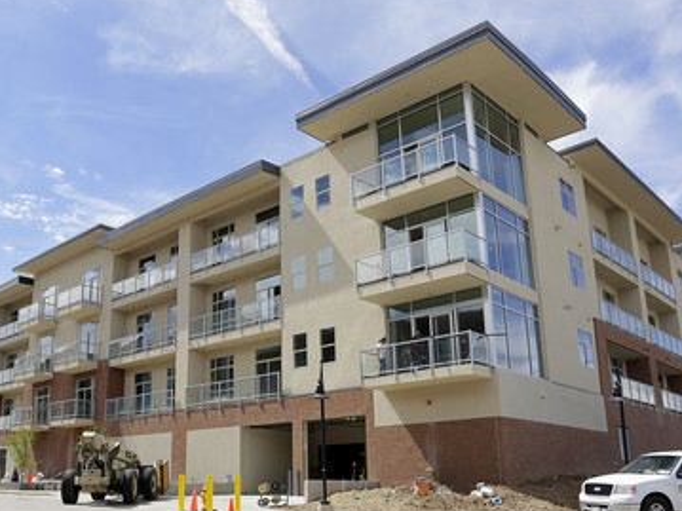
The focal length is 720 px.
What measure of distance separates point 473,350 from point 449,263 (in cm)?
289

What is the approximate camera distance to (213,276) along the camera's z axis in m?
33.9

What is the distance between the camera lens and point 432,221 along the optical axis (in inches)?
1020

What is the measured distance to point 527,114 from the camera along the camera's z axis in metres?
29.2

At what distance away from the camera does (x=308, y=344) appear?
29.1 m

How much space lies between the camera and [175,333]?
3501 cm

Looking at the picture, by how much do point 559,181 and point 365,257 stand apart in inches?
419

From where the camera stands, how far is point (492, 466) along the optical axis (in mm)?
22443

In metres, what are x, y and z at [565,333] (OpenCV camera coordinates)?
(8.59, 3.02, 28.13)

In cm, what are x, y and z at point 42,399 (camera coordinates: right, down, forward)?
(-1793, 865, 4192)

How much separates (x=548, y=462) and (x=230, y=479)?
44.1 feet

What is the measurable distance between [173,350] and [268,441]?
6825 millimetres

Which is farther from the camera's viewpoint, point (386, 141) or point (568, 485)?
point (386, 141)

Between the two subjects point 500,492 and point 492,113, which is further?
point 492,113

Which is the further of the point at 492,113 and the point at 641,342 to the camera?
the point at 641,342

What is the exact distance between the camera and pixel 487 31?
78.0 feet

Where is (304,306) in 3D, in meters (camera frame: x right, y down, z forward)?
(-1.50, 2.12, 29.56)

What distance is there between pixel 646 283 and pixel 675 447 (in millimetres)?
8218

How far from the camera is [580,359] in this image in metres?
28.9

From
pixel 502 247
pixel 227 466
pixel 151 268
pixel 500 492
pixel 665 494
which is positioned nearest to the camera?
pixel 665 494

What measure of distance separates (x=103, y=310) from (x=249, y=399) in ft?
44.1

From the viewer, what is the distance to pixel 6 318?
51432 mm

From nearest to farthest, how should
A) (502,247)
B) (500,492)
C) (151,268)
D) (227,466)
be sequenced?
(500,492)
(502,247)
(227,466)
(151,268)
